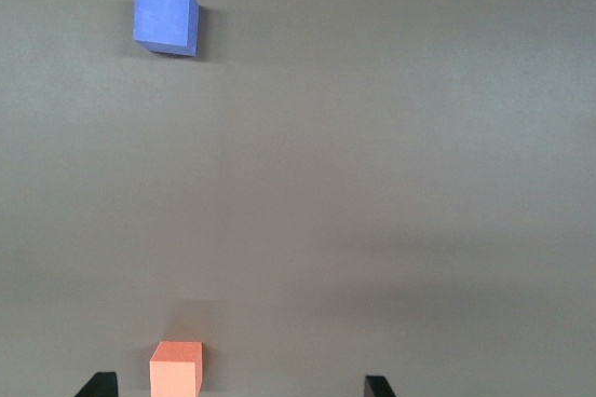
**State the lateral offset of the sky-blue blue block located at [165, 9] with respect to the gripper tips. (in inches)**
4.1 left

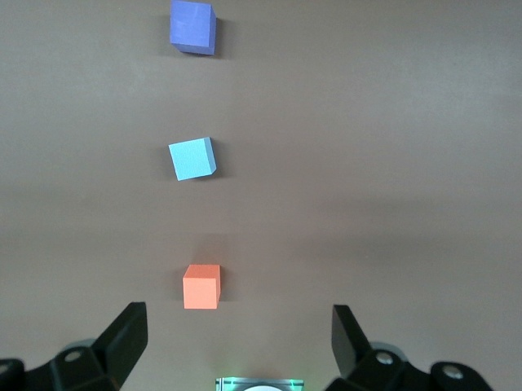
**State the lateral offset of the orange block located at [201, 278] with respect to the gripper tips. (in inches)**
3.8 left

